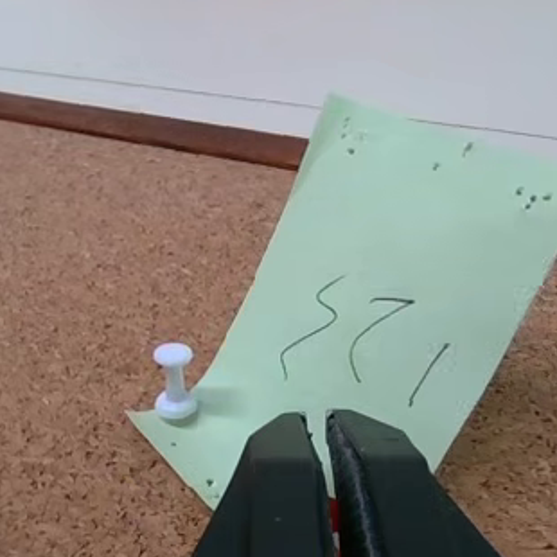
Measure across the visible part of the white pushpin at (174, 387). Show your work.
Physical size ≈ 1.4 cm
Edges: (173, 343), (176, 419)
Size in the image = √((176 - 173)² + (419 - 343)²) = 76 px
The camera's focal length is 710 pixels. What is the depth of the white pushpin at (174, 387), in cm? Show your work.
Depth = focal length · physical size / size in the image = 710 · 1.4 / 76 = 13.1 cm
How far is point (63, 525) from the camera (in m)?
0.113
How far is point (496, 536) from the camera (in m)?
0.106
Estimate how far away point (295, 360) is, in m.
0.127
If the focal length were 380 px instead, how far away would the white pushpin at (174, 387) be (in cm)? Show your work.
Depth = focal length · physical size / size in the image = 380 · 1.4 / 76 = 7.0 cm
